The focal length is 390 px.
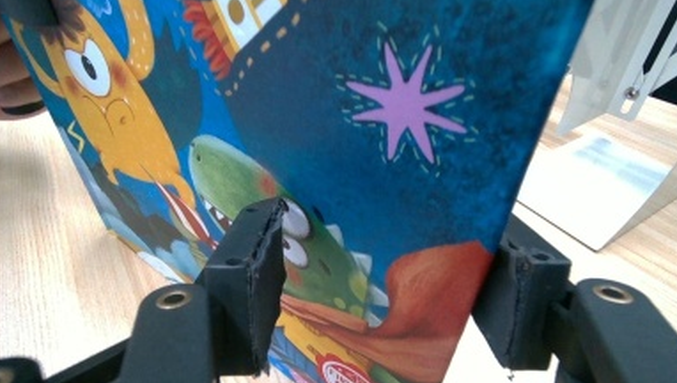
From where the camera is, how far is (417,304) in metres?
0.083

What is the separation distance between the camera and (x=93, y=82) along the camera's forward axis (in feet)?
0.460

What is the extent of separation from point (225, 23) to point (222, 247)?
0.045 m

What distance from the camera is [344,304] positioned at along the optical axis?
0.322 ft

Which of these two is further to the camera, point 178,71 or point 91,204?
point 91,204

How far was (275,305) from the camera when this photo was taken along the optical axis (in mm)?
84

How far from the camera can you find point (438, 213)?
0.069m

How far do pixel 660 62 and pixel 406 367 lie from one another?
1.070 ft

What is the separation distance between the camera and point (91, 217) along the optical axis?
0.254 metres

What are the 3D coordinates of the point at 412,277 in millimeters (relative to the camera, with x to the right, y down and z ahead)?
(15, 18, 80)

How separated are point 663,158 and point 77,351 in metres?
0.428

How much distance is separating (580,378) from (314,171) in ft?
0.201

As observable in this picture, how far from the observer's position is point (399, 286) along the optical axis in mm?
83

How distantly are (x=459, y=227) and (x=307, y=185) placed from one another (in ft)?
0.113

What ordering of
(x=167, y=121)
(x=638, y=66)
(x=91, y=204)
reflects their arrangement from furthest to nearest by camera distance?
(x=638, y=66) → (x=91, y=204) → (x=167, y=121)

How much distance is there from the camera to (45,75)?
17.1 centimetres

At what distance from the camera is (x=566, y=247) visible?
237 mm

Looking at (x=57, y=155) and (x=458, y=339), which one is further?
(x=57, y=155)

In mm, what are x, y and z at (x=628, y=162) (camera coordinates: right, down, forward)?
(233, -23, 308)

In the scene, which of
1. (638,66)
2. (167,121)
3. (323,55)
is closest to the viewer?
(323,55)

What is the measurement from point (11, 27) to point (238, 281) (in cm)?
18.0

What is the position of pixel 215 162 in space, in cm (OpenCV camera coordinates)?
(-3.4, -0.8, 10.7)

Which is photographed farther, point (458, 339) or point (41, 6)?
point (41, 6)
